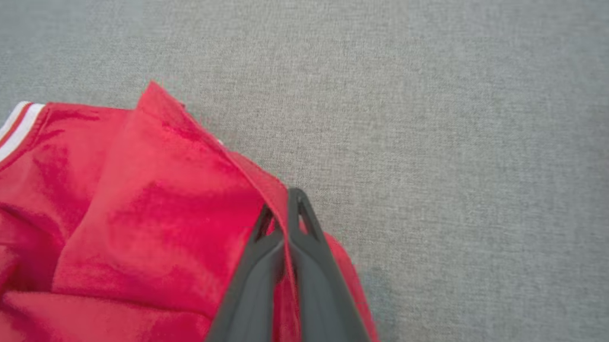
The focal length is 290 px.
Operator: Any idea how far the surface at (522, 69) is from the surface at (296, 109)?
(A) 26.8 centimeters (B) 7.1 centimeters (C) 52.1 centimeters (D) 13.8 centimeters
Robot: D
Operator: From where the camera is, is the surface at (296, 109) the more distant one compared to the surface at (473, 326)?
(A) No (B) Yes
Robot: B
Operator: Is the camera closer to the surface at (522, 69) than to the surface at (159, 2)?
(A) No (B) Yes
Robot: B
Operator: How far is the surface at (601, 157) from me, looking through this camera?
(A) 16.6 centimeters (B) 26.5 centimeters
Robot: A
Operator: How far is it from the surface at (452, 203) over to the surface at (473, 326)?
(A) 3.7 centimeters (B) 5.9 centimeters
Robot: B
